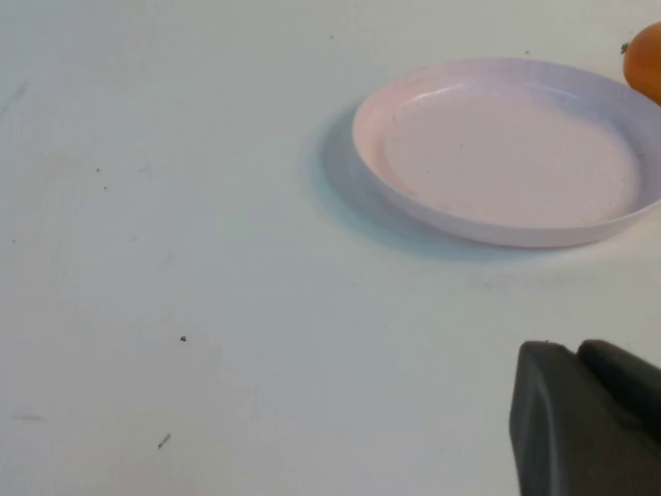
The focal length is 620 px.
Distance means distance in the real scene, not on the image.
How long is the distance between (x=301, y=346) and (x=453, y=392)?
6.8cm

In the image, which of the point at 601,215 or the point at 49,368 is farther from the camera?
the point at 601,215

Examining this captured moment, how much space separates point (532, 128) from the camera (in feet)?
1.297

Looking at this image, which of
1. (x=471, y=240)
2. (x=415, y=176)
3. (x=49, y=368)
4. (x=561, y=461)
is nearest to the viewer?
(x=561, y=461)

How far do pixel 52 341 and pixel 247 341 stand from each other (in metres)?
0.087

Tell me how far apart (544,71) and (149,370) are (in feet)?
1.053

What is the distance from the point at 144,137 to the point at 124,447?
9.01 inches

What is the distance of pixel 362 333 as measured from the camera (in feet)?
0.913

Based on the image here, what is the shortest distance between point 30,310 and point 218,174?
0.432 ft

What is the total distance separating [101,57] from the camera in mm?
501

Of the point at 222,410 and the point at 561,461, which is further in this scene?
the point at 222,410

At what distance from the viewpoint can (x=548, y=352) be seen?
105mm

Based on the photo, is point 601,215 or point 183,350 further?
point 601,215

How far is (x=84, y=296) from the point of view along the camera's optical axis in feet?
0.988

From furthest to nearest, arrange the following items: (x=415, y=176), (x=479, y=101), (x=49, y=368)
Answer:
(x=479, y=101) > (x=415, y=176) > (x=49, y=368)

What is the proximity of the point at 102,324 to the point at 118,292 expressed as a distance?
2.1 centimetres

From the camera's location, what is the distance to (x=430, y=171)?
0.367 metres

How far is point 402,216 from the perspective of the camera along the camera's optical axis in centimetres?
33.8

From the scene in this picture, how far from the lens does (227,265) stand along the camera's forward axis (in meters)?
0.314

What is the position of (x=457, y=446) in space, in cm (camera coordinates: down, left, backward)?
(7.2, -4.9, -23.5)

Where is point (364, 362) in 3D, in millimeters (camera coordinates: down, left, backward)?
(45, -16, -266)

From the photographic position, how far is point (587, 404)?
3.41 inches

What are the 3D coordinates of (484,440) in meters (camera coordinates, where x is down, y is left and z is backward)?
(0.070, -0.060, -0.237)
